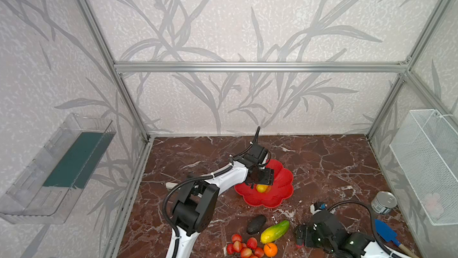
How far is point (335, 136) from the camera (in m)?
1.254
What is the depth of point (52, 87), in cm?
68.8
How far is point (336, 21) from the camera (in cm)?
85.6
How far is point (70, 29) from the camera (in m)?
0.755
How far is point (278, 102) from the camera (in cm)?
113.6
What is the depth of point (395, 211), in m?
0.966
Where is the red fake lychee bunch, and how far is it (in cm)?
(248, 256), 79.1 cm
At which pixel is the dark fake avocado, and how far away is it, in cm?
(256, 224), 87.9 cm
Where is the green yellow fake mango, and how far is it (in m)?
(269, 236), 0.858 m
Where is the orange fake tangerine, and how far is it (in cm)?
(270, 250), 83.9 cm
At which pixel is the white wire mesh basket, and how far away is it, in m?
(444, 187), 0.792 m
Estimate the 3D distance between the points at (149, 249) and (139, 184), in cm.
31.4
